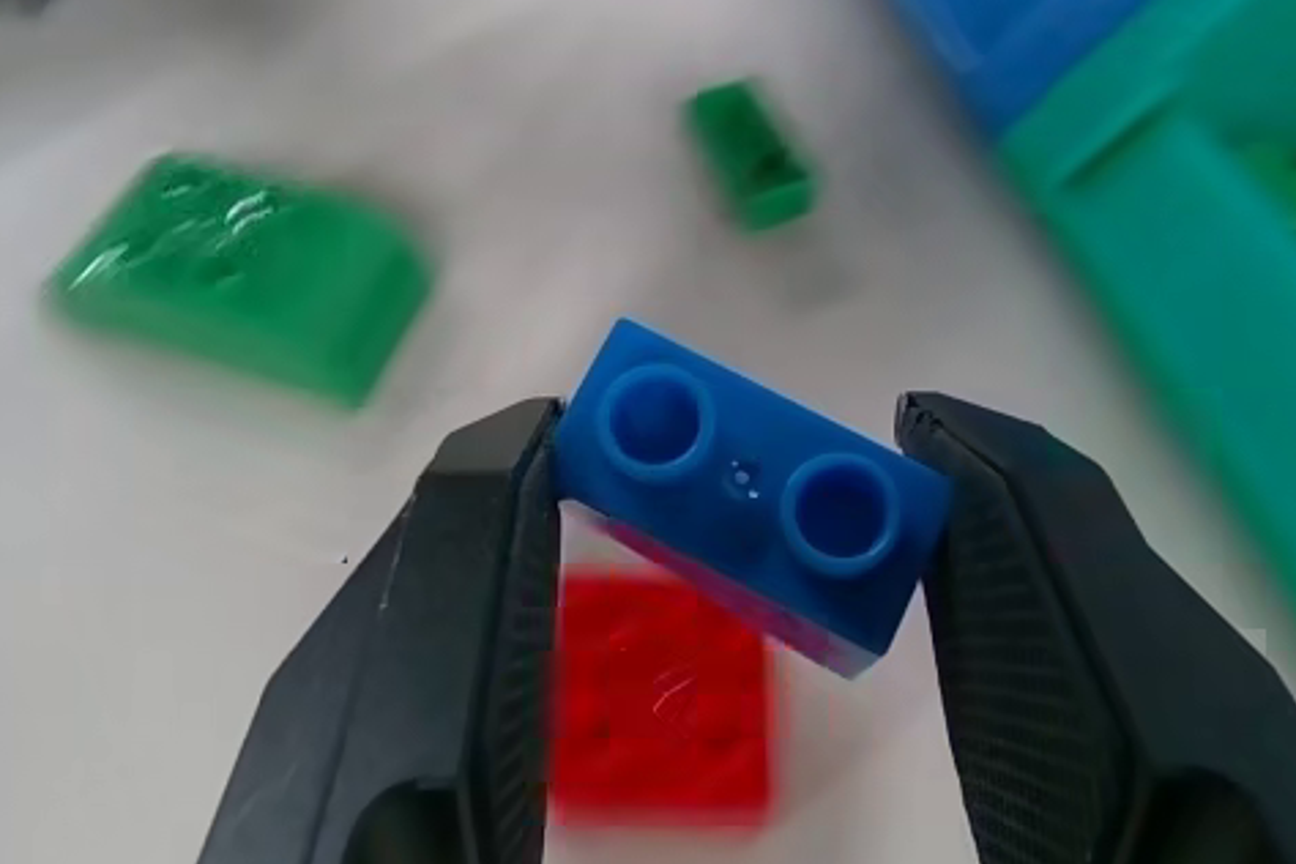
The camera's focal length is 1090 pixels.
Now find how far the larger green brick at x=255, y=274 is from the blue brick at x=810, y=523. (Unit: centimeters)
around 12.8 centimetres
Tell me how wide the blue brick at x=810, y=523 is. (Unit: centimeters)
around 1.6 centimetres
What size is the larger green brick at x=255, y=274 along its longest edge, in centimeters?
around 5.6 centimetres
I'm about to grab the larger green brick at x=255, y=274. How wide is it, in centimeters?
around 3.4 centimetres
